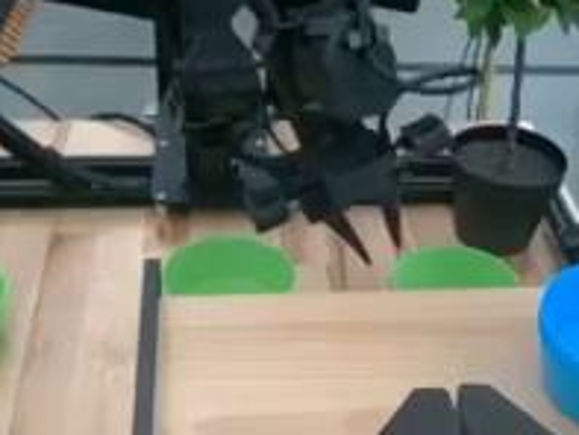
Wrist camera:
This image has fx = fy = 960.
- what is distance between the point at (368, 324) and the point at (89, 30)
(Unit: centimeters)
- 278.1cm
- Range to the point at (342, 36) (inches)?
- 28.0in
